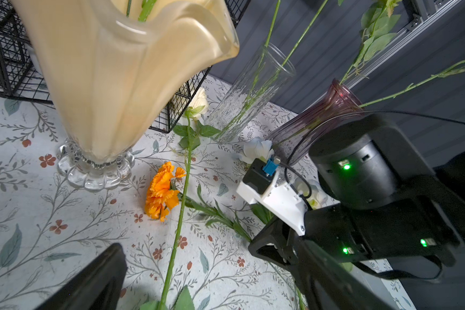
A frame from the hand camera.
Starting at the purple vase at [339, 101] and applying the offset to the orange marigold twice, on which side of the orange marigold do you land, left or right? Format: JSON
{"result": "left"}
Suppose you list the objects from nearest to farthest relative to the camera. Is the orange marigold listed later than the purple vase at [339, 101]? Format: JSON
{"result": "no"}
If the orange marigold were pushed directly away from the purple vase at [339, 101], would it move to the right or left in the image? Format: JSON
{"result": "left"}
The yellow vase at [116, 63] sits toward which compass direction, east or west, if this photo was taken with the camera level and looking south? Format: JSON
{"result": "east"}
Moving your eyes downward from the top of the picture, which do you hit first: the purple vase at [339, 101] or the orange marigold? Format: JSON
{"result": "the purple vase"}
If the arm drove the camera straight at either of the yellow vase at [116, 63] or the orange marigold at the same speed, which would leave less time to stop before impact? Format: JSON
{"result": "the yellow vase"}
